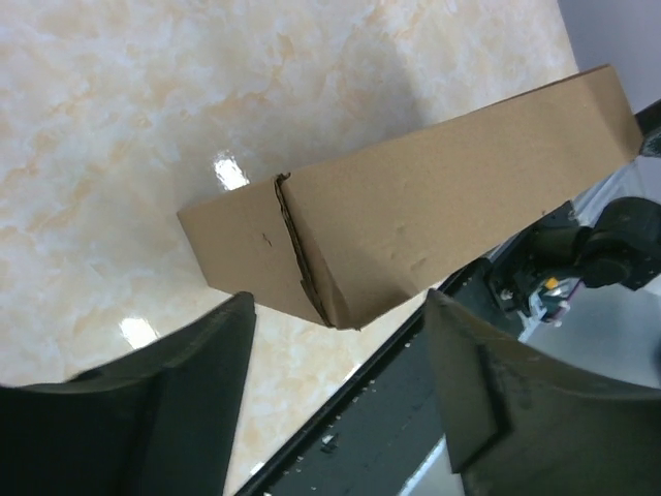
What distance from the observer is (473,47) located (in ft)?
1.505

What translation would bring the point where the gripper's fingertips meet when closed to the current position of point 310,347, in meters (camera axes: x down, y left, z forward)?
(0.068, 0.023, 0.205)

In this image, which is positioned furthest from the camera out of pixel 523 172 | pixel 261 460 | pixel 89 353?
pixel 261 460

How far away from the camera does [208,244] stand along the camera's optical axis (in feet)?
0.859

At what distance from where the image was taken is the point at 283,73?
336 millimetres

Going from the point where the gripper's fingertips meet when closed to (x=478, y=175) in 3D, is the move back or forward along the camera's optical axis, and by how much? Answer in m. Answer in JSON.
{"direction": "forward", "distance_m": 0.034}

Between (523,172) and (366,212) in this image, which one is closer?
(366,212)

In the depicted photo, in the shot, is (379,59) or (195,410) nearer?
(195,410)

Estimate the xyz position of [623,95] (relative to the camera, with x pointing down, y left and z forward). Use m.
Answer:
(-0.100, -0.188, 0.260)

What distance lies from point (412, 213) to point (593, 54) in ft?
1.998

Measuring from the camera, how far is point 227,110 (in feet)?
1.025

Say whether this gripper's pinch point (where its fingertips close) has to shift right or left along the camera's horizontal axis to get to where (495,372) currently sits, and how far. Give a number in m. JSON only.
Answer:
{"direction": "right", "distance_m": 0.031}

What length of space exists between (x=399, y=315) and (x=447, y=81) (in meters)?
0.258

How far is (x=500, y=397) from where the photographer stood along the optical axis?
0.077m

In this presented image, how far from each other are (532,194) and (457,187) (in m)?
0.049

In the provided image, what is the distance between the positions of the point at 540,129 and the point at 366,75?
21.3 cm

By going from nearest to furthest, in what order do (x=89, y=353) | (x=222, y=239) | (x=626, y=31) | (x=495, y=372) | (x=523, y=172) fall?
(x=495, y=372) → (x=523, y=172) → (x=222, y=239) → (x=89, y=353) → (x=626, y=31)

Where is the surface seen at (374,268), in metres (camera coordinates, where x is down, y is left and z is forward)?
(0.007, -0.014, 0.150)

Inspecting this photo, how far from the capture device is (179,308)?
0.296 metres

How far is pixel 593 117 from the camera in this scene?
9.37 inches

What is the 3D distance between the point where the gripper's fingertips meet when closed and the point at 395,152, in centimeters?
6.5

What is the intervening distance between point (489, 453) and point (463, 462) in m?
0.021

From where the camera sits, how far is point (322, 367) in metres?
0.361

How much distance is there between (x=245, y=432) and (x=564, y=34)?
0.638 m

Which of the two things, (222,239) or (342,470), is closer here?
(222,239)

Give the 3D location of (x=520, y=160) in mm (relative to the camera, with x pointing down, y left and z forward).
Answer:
(-43, -91, 198)

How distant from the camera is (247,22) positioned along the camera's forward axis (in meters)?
0.319
